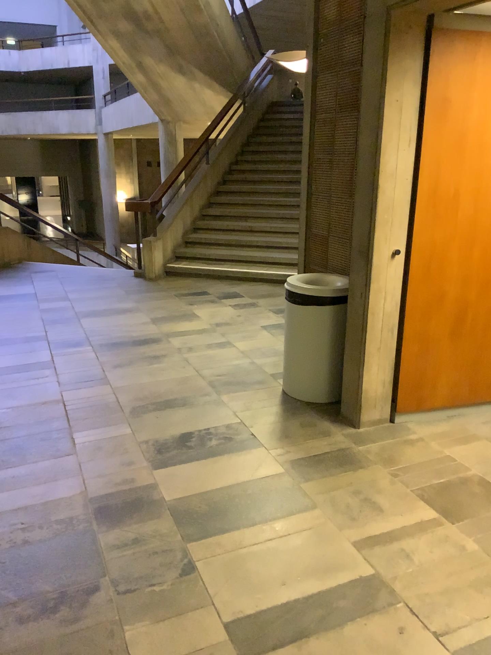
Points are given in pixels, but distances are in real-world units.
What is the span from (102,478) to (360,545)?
1.20 m

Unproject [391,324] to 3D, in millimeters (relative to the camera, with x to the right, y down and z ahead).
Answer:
(794, 25, 2932)

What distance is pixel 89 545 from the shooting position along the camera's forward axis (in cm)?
210

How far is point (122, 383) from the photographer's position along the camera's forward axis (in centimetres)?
357

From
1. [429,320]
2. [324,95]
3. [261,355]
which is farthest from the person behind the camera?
[261,355]

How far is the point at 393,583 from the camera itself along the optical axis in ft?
6.33

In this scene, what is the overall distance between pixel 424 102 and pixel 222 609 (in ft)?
7.88

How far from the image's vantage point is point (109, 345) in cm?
426

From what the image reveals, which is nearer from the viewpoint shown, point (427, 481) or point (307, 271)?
point (427, 481)

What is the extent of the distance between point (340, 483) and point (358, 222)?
1283 mm

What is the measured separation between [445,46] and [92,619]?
2.83 m

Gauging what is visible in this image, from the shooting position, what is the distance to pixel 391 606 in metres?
1.83

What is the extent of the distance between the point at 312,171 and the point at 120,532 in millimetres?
2608

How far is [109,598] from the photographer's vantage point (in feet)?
6.05

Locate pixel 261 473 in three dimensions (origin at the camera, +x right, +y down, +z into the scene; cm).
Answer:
(8, 73, 260)

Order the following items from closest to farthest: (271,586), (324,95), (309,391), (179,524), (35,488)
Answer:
(271,586), (179,524), (35,488), (309,391), (324,95)

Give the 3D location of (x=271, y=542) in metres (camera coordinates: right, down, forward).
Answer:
(0.10, 0.87, 2.12)

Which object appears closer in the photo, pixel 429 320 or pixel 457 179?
pixel 457 179

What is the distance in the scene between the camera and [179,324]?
4793mm

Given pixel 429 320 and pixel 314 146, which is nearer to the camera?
pixel 429 320

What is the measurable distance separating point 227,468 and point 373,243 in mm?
1334

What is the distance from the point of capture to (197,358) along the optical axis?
4035 millimetres

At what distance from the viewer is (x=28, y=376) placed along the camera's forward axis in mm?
3695
